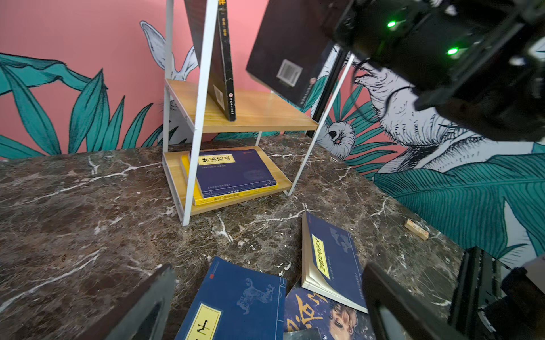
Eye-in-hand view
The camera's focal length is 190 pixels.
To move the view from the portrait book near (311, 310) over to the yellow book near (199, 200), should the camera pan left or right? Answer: left
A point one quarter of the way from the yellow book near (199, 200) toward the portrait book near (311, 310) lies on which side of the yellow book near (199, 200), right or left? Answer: right
